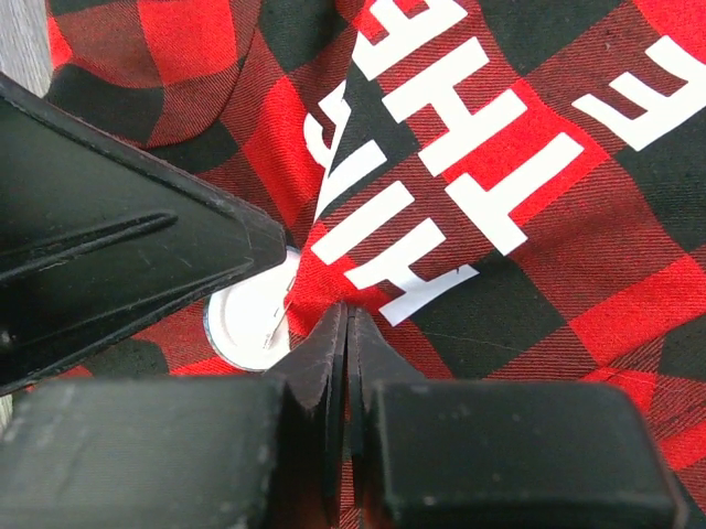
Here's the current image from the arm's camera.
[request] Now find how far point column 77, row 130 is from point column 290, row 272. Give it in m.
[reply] 0.069m
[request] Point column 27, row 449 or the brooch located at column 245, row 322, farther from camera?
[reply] The brooch located at column 245, row 322
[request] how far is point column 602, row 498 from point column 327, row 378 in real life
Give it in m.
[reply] 0.060m
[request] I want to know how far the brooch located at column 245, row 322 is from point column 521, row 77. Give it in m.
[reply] 0.116m
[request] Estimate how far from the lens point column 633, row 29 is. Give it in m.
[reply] 0.124m
